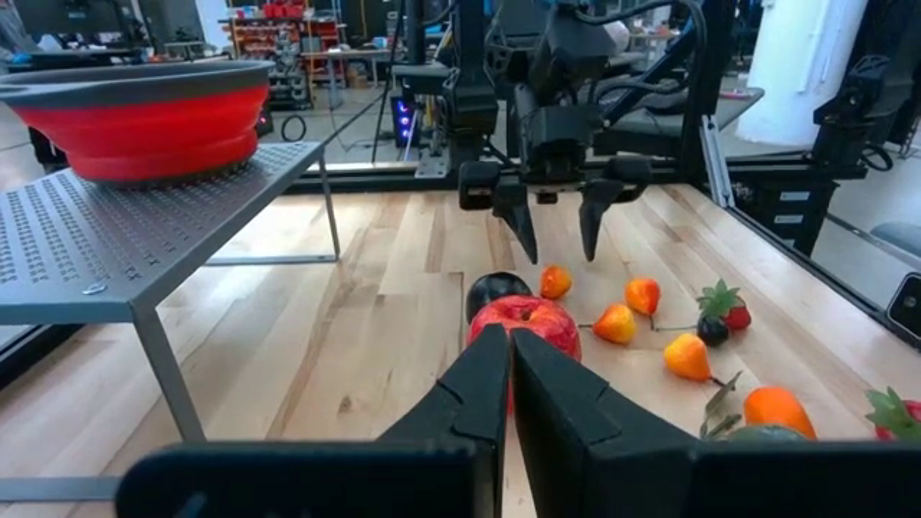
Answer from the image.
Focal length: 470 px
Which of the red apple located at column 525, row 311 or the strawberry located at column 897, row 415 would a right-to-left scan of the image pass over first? the strawberry
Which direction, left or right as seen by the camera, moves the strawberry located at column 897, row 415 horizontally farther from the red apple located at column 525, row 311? right
